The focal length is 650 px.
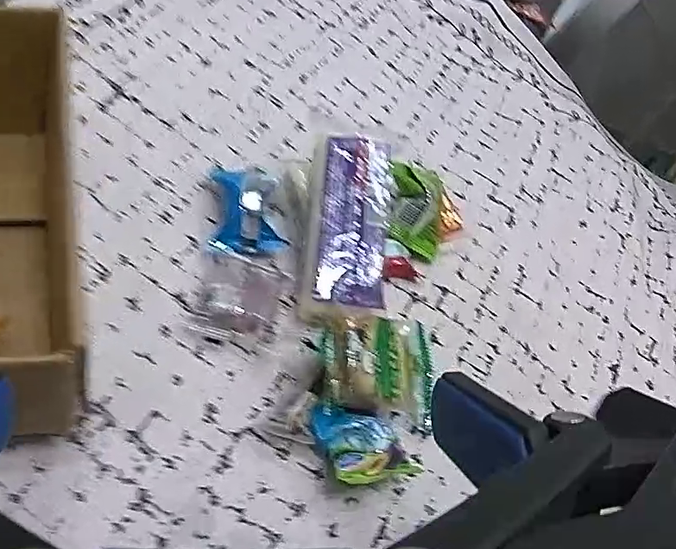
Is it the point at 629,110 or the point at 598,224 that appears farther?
the point at 629,110

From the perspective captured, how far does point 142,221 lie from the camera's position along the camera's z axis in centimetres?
34.6

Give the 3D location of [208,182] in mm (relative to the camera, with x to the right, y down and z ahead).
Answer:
(-78, -56, 381)

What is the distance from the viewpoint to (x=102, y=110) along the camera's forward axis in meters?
0.371

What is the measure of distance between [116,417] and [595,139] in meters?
0.523

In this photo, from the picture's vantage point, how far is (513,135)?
548mm

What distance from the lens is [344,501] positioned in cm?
30.1

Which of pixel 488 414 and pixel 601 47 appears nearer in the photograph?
pixel 488 414

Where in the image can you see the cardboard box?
[59, 133]

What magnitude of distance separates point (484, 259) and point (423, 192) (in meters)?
0.077

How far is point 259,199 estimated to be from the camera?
353 mm

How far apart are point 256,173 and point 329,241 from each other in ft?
0.209

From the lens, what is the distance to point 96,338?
294mm

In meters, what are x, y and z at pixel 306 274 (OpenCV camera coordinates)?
(-0.016, 0.000, 0.341)

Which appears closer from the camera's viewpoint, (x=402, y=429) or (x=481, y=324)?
(x=402, y=429)

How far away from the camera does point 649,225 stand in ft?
1.948

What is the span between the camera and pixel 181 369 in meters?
0.307

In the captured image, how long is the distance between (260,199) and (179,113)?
97 mm
